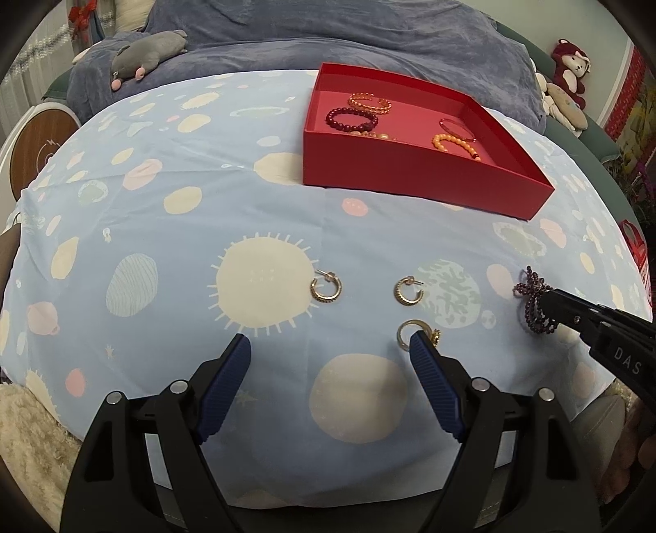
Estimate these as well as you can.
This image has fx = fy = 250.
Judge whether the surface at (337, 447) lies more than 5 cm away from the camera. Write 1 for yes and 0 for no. 1
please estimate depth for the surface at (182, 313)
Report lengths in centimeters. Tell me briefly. 12.9 cm.
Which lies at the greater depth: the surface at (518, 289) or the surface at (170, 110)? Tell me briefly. The surface at (170, 110) is the more distant one.
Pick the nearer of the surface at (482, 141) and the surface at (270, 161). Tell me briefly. The surface at (270, 161), by the look of it.
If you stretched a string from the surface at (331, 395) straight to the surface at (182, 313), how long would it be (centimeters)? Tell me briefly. 9.6 cm or so.
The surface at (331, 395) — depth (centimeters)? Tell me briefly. The surface at (331, 395) sits about 11.4 cm away.
